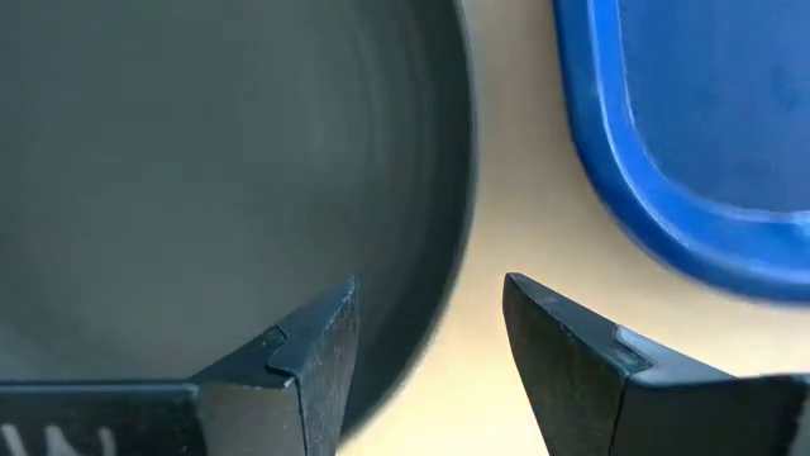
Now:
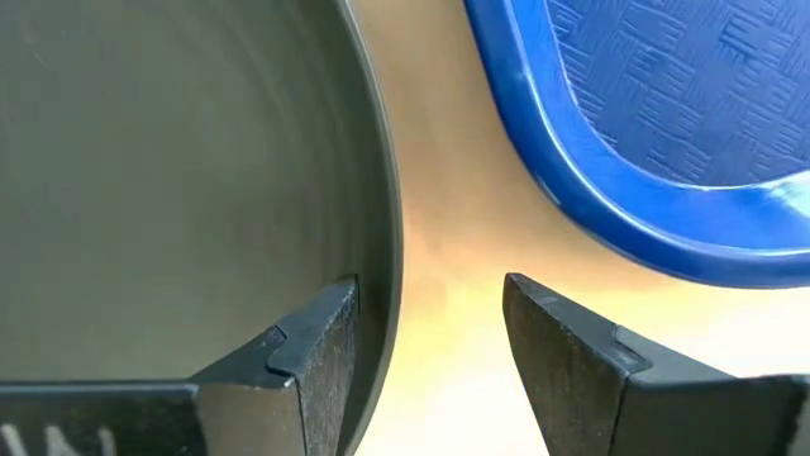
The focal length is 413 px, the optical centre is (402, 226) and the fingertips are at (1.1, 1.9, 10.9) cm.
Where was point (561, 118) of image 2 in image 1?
[619, 134]
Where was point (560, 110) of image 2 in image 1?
[619, 127]
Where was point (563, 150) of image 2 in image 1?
[619, 159]
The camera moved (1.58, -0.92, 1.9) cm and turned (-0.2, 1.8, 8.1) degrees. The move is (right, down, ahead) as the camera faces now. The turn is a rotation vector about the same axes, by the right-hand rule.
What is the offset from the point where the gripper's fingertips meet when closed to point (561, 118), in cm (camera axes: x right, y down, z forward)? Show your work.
Match in image 1: (619, 134)
Lens distortion: small
With the camera's turn undone = (619, 134) rotated by (0.2, -1.8, -8.1) degrees = (588, 106)
Shift in x = 588 - 561 = 27 px
Pixels from centre = 588 - 402 = 186 px
Depth = (focal length * move right - pixels from centre * move ahead) / shift = (413 * 1.58 - 186 * 1.9) / 27 = (652.54 - 353.4) / 27 = 299.14 / 27 = 11.1 cm
Right of the camera = (x - centre x) * depth / focal length = (561 - 402) * 11.1 / 413 = 4.3 cm
Down from the camera = (y - centre y) * depth / focal length = (118 - 226) * 11.1 / 413 = -2.9 cm
Offset = (right, down, depth) - fingertips = (4.3, -2.9, 11.1) - (1.1, 1.9, 10.9) = (3.2, -4.8, 0.2) cm
Would closing now pinch that exact spot? no
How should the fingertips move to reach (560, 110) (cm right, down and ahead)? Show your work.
Match in image 1: (619, 127)
Lens distortion: small
With the camera's turn undone = (619, 127) rotated by (0.2, -1.8, -8.1) degrees = (587, 99)
Shift in x = 587 - 560 = 27 px
Pixels from centre = 587 - 402 = 185 px
Depth = (focal length * move right - pixels from centre * move ahead) / shift = (413 * 1.58 - 185 * 1.9) / 27 = (652.54 - 351.5) / 27 = 301.04 / 27 = 11.1 cm
Right of the camera = (x - centre x) * depth / focal length = (560 - 402) * 11.1 / 413 = 4.2 cm
Down from the camera = (y - centre y) * depth / focal length = (110 - 226) * 11.1 / 413 = -3.1 cm
Offset = (right, down, depth) - fingertips = (4.2, -3.1, 11.1) - (1.1, 1.9, 10.9) = (3.1, -5.0, 0.2) cm
Would closing now pinch that exact spot? no
